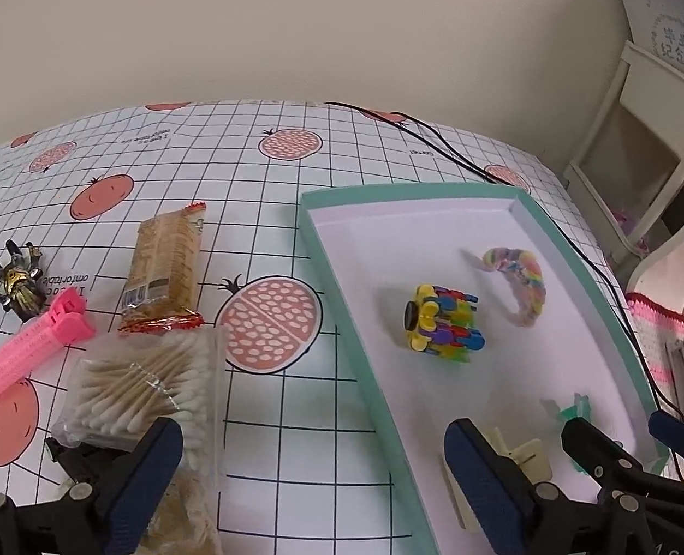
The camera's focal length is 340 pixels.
Query: How far is point [138, 130] from me, looking through this camera? (Unit: metres) Reply in plain English.
Result: About 0.332 metres.
Query: What depth would a depth sensor at the camera report for point [500, 428]? (Unit: metres) Reply in plain English.
Result: 0.172 metres, roughly.
Query: Which has the larger distance to the camera, point [409, 258] or point [93, 136]? Reply in plain English.
Result: Probably point [93, 136].
Query: Find the depth of point [204, 249]. (Unit: metres) Reply in plain English.
Result: Roughly 0.224 metres from the viewpoint.
Query: Estimate the distance between the camera and point [268, 276]. (Unit: metres) Reply in plain English.
Result: Approximately 0.217 metres.
Query: Please report the distance between the lens and point [183, 109]. (Unit: metres) Reply in plain English.
Result: 0.367 metres, roughly.
